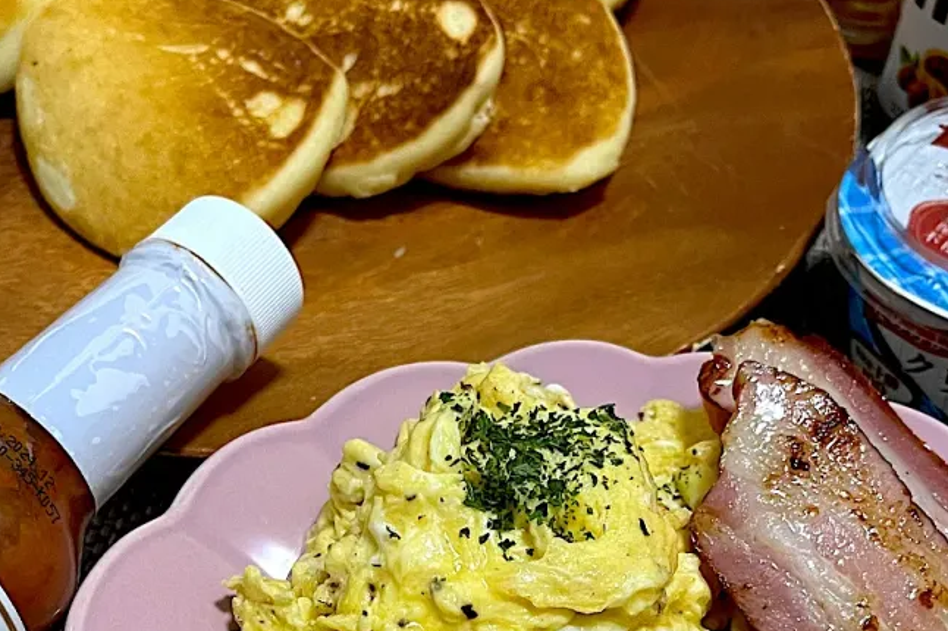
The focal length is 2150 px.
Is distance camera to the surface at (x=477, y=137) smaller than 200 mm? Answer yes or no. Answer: no
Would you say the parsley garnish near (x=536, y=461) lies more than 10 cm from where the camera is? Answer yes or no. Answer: yes
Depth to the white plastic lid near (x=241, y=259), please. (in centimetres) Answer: 38.6 cm
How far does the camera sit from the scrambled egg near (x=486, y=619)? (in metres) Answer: 0.339 m
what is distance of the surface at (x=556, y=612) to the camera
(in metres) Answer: 0.342 m
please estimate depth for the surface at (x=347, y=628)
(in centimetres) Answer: 34.1 cm
